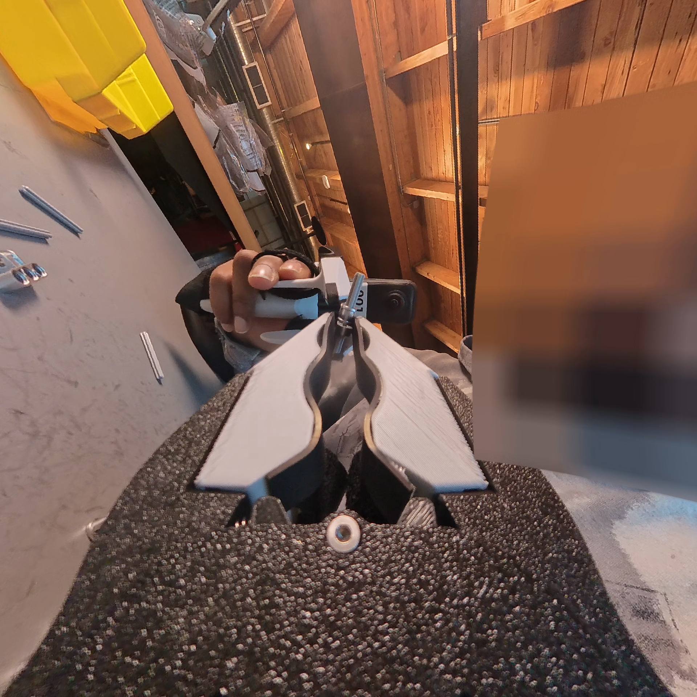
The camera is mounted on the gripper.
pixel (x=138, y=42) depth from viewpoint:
0.24m.
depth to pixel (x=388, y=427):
0.08m.
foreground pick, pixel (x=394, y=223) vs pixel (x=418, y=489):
Pixel (x=418, y=489).
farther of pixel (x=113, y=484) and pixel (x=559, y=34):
Pixel (x=559, y=34).
